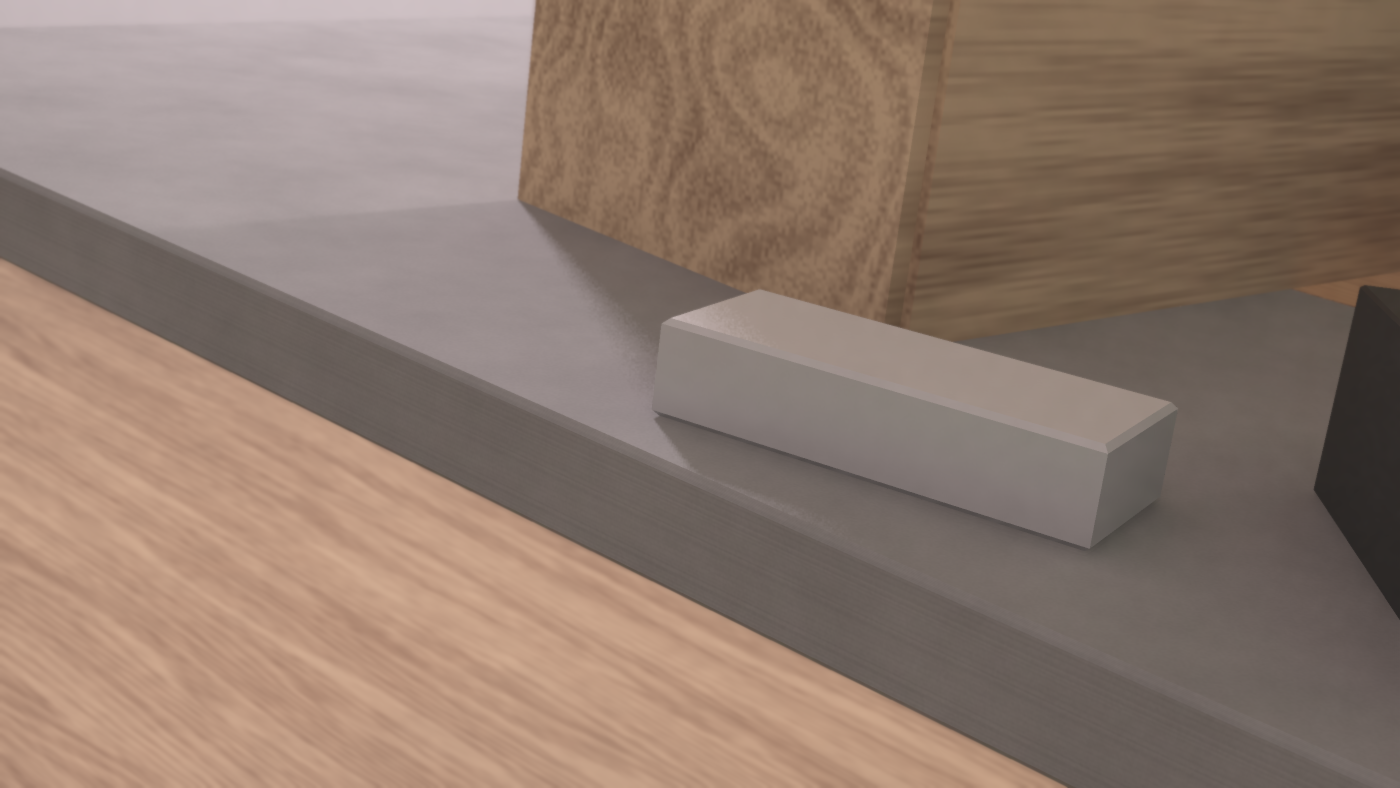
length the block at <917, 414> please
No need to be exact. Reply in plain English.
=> The true length of the block at <917, 414>, not its pixel size, is 119 mm.
